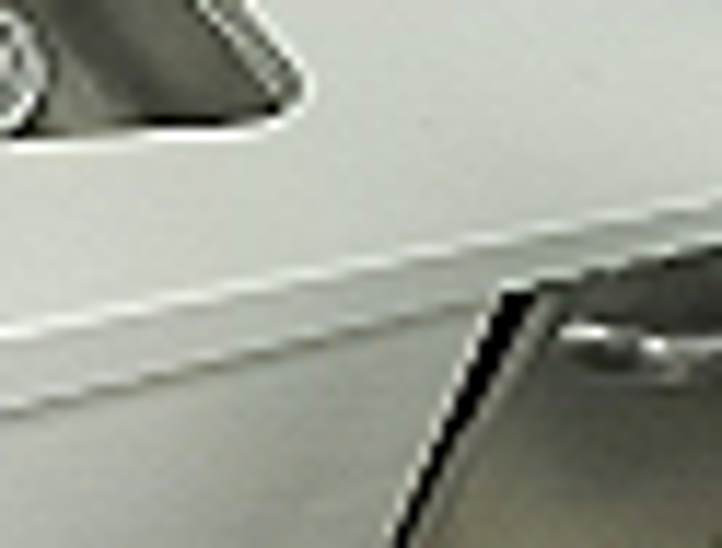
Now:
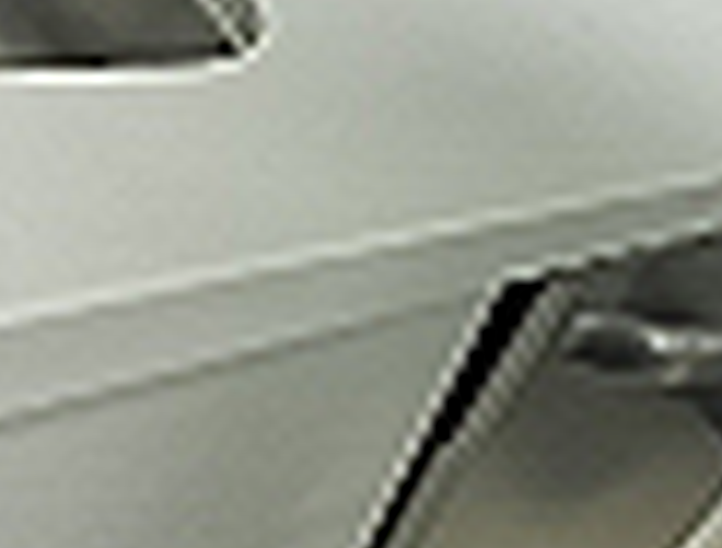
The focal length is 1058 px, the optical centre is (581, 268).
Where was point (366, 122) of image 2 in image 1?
[377, 167]
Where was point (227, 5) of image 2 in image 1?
[273, 71]
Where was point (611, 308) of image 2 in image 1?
[596, 319]
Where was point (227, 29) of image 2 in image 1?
[273, 90]
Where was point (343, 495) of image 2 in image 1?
[374, 473]
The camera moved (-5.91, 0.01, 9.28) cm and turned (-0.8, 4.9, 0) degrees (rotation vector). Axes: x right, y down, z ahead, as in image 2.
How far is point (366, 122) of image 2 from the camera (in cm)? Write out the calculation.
In image 1: (377, 167)
Lens distortion: small
Without the rotation = (377, 167) rotated by (0.8, -4.9, 0) degrees = (281, 150)
Parallax in x = 281 − 366 = -85 px
Pixels from centre = 281 − 581 = -300 px
Depth = (focal length × move right − pixels from centre × move ahead) / parallax = (1058 × (-5.91) − (-300) × 9.28) / (-85) = (-6252.78 − (-2784)) / (-85) = -3468.78 / (-85) = 40.8 cm
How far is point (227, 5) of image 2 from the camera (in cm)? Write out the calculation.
In image 1: (273, 71)
Lens distortion: small
Without the rotation = (273, 71) rotated by (0.8, -4.9, 0) degrees = (171, 50)
Parallax in x = 171 − 227 = -56 px
Pixels from centre = 171 − 581 = -410 px
Depth = (focal length × move right − pixels from centre × move ahead) / parallax = (1058 × (-5.91) − (-410) × 9.28) / (-56) = (-6252.78 − (-3804.8)) / (-56) = -2447.98 / (-56) = 43.7 cm
